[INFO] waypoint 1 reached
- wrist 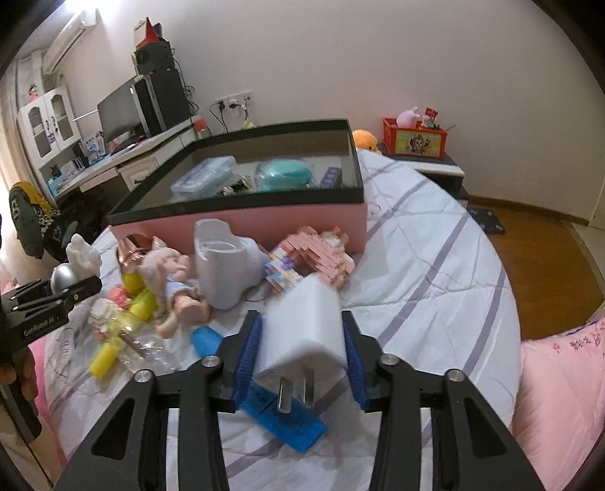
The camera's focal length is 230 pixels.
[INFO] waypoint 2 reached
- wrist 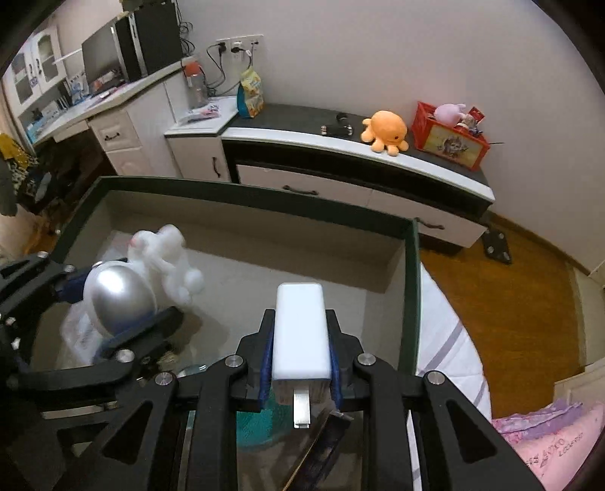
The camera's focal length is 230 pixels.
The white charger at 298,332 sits 89 mm from the camera.
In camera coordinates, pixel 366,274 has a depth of 162 mm.
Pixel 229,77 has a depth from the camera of 860 mm.
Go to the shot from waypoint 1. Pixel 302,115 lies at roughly 1163 mm from the camera.
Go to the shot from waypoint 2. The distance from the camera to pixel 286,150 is 819 mm.
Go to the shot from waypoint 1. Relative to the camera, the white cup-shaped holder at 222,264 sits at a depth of 141 mm.
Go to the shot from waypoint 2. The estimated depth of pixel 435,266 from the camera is 978 mm.
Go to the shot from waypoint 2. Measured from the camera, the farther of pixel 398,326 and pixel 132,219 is pixel 132,219.
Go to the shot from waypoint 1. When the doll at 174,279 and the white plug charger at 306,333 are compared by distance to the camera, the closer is the white plug charger.
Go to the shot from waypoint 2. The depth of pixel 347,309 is 152 mm.
